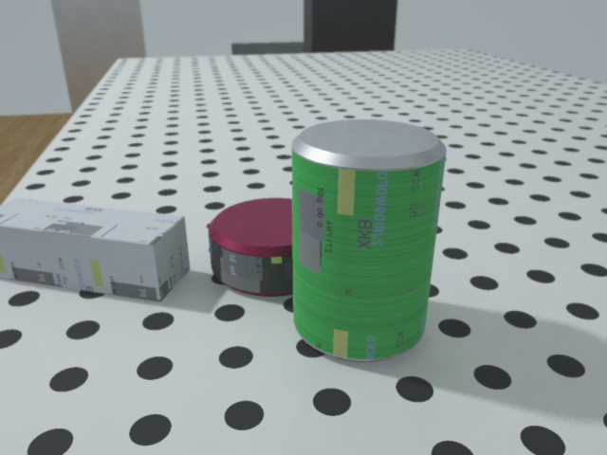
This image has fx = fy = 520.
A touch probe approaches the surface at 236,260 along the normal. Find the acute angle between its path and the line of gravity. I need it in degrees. 90 degrees
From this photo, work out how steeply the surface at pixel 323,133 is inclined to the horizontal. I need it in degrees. 0 degrees
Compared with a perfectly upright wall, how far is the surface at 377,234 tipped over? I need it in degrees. 0 degrees
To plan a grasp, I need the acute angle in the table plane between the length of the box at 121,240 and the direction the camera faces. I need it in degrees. 76 degrees
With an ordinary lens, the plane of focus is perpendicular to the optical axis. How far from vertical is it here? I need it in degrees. 25 degrees
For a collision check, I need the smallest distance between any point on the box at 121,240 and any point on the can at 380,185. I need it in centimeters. 8.3 centimeters
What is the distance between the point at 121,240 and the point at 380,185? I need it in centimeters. 16.4 centimeters
